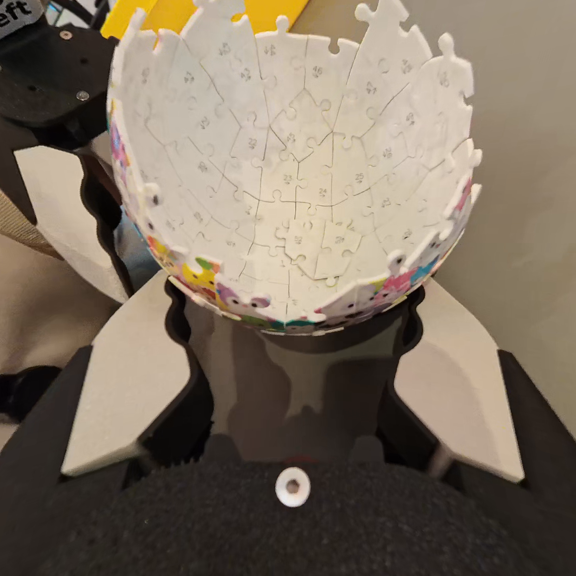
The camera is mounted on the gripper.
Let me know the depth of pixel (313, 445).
about 14.9 centimeters
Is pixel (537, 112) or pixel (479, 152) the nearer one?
pixel (479, 152)
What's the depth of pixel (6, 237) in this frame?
about 26.0 centimeters
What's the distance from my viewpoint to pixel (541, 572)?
about 4.1 centimeters
